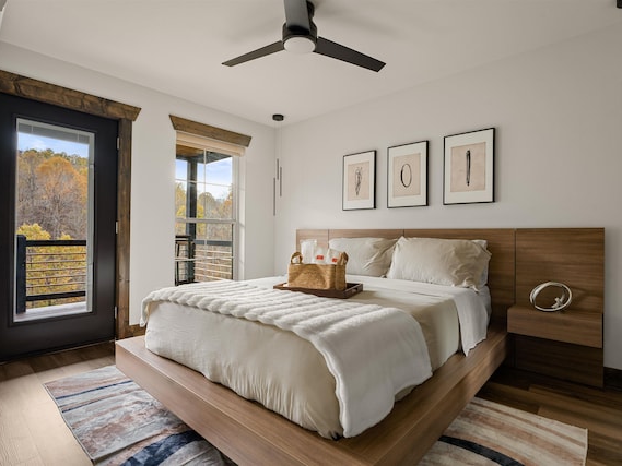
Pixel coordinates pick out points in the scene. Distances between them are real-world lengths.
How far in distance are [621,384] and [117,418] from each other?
10.5 ft

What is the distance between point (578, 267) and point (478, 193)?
92 centimetres

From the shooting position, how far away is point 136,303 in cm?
360

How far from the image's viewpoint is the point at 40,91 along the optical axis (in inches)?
119

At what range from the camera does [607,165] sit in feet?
8.63

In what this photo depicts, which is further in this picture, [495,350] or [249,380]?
[495,350]

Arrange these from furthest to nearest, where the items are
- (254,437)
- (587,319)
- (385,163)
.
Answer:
(385,163) > (587,319) > (254,437)

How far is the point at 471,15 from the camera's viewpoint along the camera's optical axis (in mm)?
2537

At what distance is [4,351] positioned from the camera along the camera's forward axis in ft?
9.54

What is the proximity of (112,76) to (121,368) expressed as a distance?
260cm

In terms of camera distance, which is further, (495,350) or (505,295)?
(505,295)

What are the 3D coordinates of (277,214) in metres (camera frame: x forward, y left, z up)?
(5.00, 0.45, 0.25)

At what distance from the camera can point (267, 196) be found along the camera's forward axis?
4929mm

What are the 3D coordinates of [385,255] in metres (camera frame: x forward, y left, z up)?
(3.41, -0.67, -0.21)

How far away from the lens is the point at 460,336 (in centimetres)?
229

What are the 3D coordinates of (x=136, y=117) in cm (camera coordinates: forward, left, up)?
(358, 167, 110)

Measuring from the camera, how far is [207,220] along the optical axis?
171 inches

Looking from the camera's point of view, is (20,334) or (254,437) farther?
(20,334)

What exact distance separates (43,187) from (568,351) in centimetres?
425

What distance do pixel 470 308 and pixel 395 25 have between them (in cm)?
201

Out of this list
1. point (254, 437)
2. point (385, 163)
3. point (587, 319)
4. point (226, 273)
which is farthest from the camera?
point (226, 273)

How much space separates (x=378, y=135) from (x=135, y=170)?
2441mm

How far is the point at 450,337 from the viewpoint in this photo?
218cm
